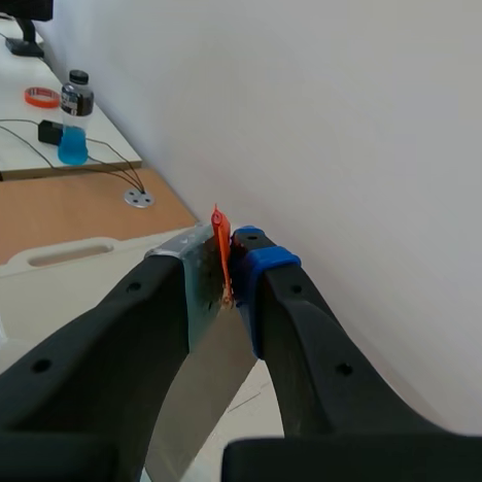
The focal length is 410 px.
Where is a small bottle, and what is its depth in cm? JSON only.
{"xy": [76, 131], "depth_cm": 94.9}
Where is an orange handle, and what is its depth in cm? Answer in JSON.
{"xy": [222, 247], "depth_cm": 12.4}
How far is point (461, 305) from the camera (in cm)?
56.6
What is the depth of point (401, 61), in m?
0.563
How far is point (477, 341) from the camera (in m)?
0.560
